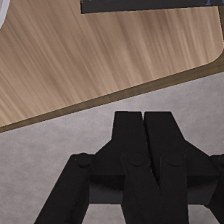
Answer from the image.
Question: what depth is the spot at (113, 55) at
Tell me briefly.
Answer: In this image, the depth of the spot at (113, 55) is roughly 24.9cm.

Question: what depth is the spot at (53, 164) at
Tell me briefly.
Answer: In this image, the depth of the spot at (53, 164) is roughly 174.7cm.

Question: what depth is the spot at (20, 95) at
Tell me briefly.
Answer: In this image, the depth of the spot at (20, 95) is roughly 27.0cm.

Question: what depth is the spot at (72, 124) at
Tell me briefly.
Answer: In this image, the depth of the spot at (72, 124) is roughly 155.1cm.

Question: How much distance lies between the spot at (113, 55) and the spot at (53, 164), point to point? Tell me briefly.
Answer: The actual distance between the spot at (113, 55) and the spot at (53, 164) is close to 155.7cm.

